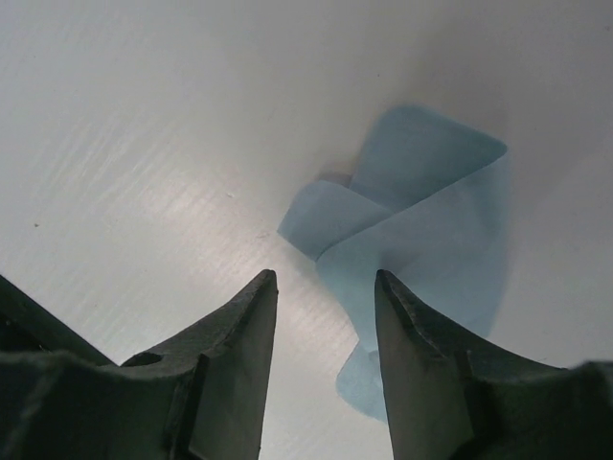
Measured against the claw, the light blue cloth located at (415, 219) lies right.
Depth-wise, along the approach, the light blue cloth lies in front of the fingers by 22 millimetres.
